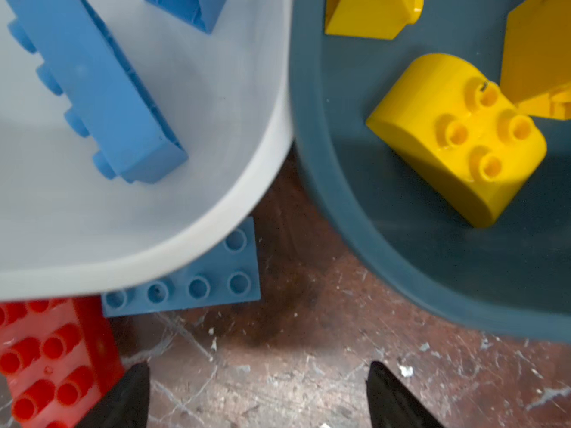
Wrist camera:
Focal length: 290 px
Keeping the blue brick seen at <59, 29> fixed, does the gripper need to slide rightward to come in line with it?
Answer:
No
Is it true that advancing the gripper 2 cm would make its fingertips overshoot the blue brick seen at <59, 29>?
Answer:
No
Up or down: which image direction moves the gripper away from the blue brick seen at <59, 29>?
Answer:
Down
